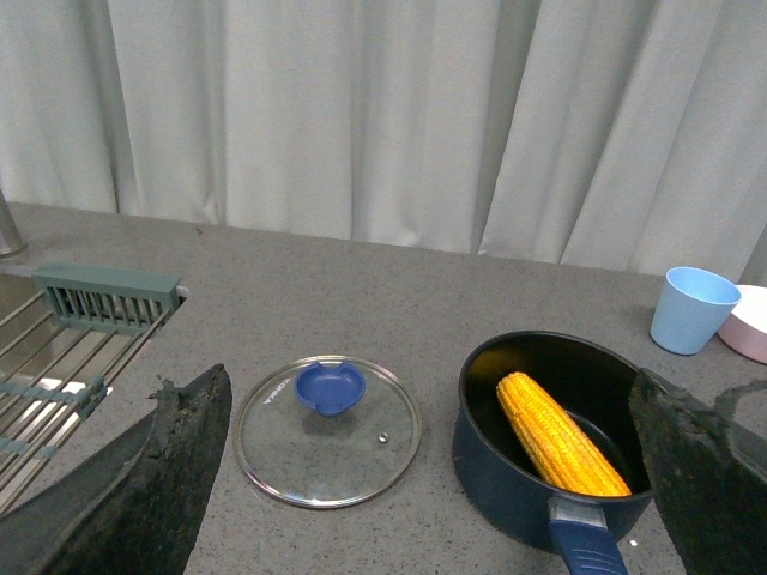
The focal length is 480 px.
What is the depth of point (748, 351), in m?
0.559
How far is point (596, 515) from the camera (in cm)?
29.8
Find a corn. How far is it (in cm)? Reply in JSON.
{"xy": [568, 461], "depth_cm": 35.0}
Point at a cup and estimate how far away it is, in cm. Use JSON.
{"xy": [699, 298], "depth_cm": 51.2}
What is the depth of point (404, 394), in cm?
47.6
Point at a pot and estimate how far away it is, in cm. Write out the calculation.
Location: (590, 380)
Edge pixels: (552, 332), (552, 551)
Span in pixels = 551 - 332 = 219 px
Actual span ≈ 18.0 cm
Distance = focal length * actual span / span in pixels = 480 * 18.0 / 219 = 39.5 cm
